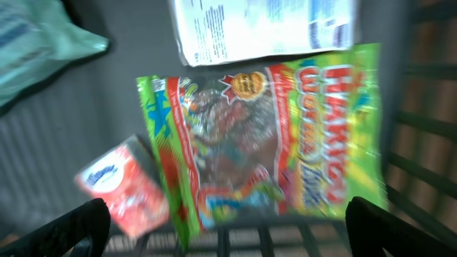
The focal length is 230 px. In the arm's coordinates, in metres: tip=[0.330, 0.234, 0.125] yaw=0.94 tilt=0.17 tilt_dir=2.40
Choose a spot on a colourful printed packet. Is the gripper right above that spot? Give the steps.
Colourful printed packet: pixel (264, 135)
Going straight down, the gripper lands at: (226, 142)
Offset right in the image ≈ 0.028 m
Offset up in the image ≈ 0.007 m
Image right, in the arm's axes = (cos(yaw), sin(yaw)) = (cos(0.94), sin(0.94)) = (0.590, 0.808)
Image up, in the arm's axes = (-sin(yaw), cos(yaw)) = (-0.808, 0.590)
Move = offset right × image right + offset up × image up = 0.028 × (0.590, 0.808) + 0.007 × (-0.808, 0.590) = (0.011, 0.027) m
Target = tip + move = (0.330, 0.234) + (0.011, 0.027) = (0.341, 0.261) m
Distance to move = √(0.011² + 0.027²) = 0.029 m
Lined up (within 0.02 m)? 0.029 ≥ 0.02, so no
